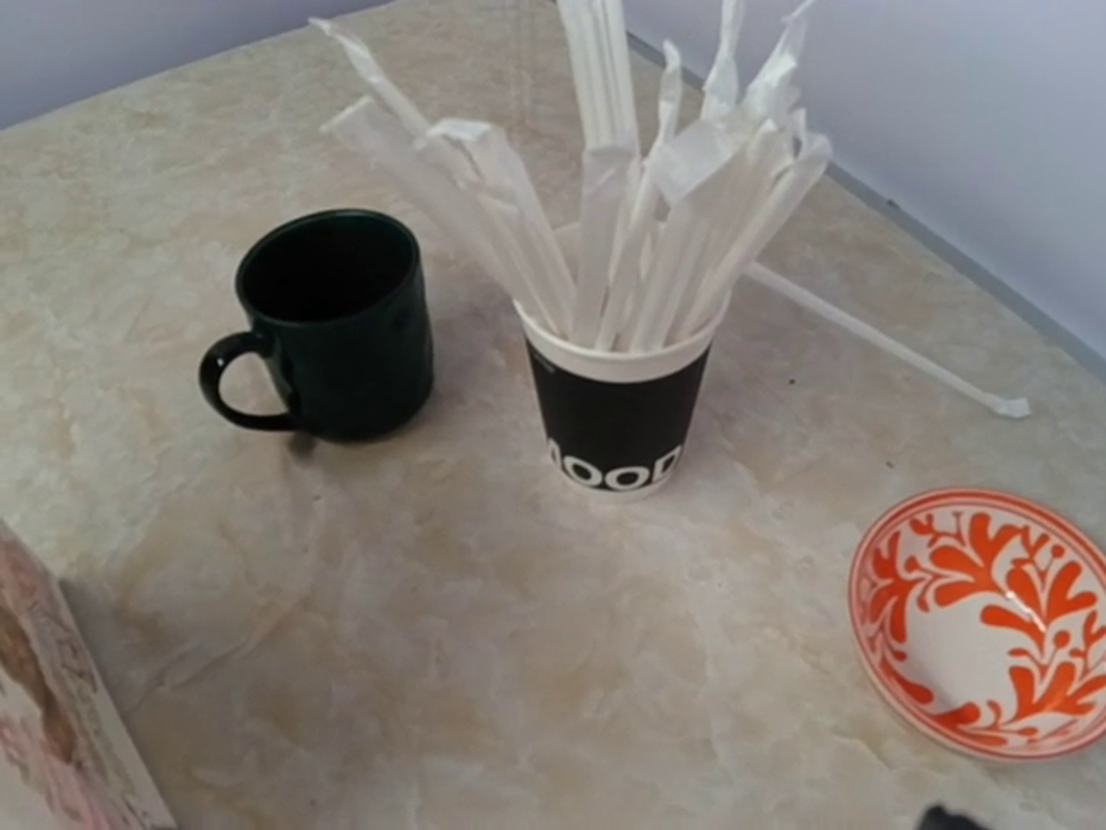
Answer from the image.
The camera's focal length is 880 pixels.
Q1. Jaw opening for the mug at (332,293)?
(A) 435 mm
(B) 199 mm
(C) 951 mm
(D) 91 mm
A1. (D)

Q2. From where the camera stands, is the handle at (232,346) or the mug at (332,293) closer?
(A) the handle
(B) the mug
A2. (A)

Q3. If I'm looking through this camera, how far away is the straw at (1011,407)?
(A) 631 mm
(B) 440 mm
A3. (B)

